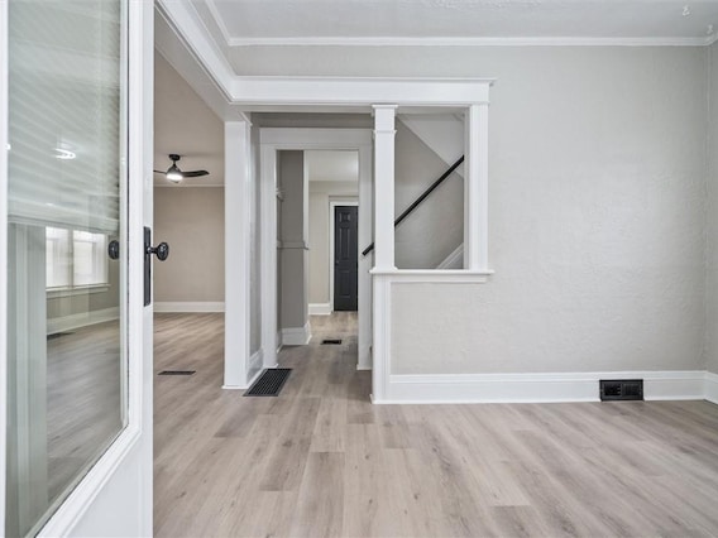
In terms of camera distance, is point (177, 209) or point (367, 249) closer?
point (367, 249)

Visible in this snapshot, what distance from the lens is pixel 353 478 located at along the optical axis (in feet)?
5.71

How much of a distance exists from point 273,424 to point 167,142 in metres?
4.18

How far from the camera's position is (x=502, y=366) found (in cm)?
275

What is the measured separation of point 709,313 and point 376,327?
2.14 meters

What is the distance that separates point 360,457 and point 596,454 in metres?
1.08

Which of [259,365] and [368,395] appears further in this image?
[259,365]

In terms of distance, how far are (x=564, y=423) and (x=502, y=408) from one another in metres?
0.36

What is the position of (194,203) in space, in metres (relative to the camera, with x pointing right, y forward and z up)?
(-2.97, 7.72, 1.17)

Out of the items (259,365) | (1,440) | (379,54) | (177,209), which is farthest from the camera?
(177,209)

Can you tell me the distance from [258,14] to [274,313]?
2195 mm

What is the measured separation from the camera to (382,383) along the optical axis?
8.86 ft

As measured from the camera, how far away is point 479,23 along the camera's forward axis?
2.56 meters

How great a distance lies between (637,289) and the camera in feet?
9.06

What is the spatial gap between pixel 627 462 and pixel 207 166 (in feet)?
20.6

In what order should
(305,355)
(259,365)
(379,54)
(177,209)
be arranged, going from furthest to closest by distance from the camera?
(177,209), (305,355), (259,365), (379,54)

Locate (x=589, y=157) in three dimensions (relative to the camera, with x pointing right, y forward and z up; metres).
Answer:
(1.48, 2.75, 0.72)

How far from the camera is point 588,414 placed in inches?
98.2

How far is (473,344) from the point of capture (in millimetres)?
2742

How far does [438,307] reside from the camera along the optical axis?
2738 mm

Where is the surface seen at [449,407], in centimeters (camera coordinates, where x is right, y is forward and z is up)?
(56, 263, -85)

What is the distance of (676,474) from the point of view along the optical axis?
178 centimetres
